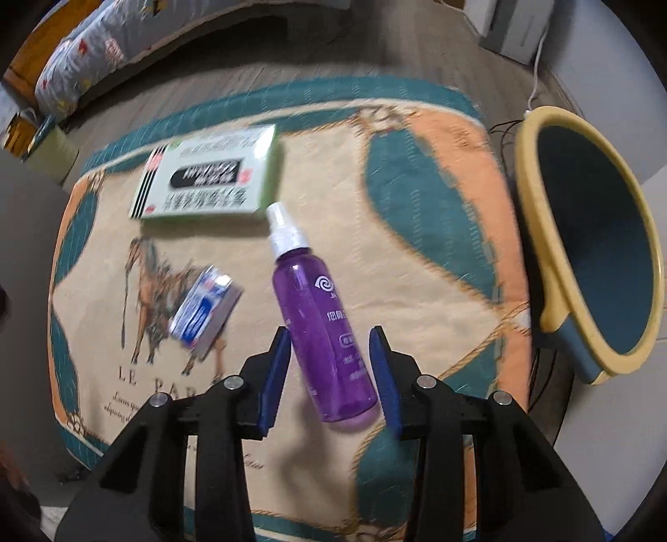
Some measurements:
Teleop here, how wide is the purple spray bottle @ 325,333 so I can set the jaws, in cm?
2.7 centimetres
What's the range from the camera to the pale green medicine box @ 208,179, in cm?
15.8 centimetres
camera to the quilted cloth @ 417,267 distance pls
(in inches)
5.6 inches
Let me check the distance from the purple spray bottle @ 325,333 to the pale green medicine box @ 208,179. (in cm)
13.5 centimetres
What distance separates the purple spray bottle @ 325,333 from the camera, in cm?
10.6 centimetres
